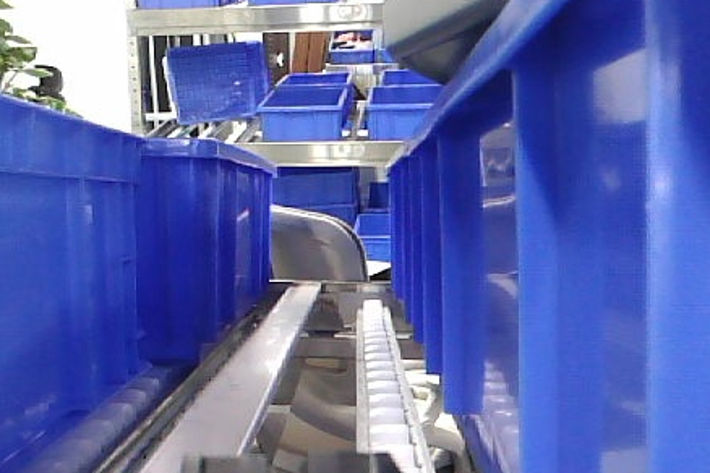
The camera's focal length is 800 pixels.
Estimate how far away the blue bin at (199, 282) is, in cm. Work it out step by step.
Real size ≈ 17.6 cm
Edge pixels: (194, 361), (209, 141)
Size in the image = √((209 - 194)² + (361 - 141)²) = 221 px
Depth = focal length · real size / size in the image = 800 · 17.6 / 221 = 63.7 cm
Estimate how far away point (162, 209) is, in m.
0.612
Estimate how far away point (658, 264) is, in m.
0.125
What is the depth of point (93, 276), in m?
0.462
